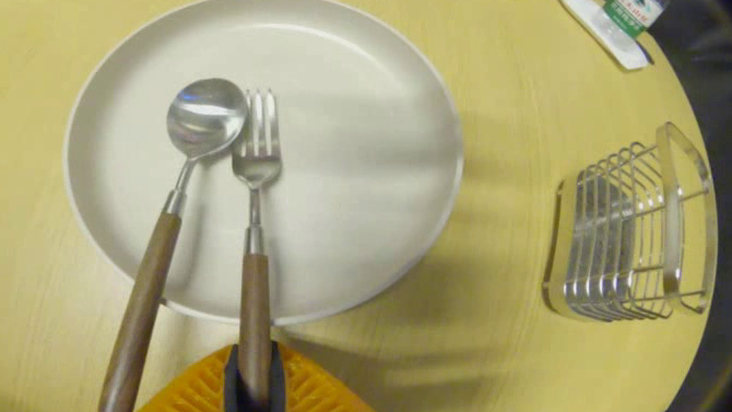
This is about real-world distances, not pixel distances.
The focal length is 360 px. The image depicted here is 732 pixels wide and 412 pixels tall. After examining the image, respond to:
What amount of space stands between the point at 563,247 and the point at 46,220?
12.13 inches

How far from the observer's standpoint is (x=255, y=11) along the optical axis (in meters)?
0.197

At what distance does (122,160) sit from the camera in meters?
0.162

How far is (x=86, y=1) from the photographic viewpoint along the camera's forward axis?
0.673ft

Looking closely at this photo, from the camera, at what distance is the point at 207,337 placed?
0.156m

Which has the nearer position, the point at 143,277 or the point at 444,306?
the point at 143,277

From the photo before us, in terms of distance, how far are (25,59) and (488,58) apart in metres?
0.391

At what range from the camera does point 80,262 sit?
148 millimetres

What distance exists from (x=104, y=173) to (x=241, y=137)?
80 mm

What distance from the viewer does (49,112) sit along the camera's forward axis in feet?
0.550

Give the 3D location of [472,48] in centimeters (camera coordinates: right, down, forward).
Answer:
(9.6, -14.4, 26.0)

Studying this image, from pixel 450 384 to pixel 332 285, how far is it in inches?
3.92

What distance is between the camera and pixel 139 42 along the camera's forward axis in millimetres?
166

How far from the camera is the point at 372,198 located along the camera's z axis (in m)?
0.187

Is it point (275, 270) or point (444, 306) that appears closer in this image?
point (275, 270)

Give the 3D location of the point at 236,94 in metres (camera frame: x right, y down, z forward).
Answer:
(-0.067, -0.071, 0.177)

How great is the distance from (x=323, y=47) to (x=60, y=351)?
268 millimetres

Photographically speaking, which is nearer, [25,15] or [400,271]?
[400,271]

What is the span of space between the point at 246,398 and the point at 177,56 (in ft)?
0.723

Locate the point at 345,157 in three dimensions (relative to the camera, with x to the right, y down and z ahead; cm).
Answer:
(-1.0, -3.0, 19.2)

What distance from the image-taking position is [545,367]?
194mm
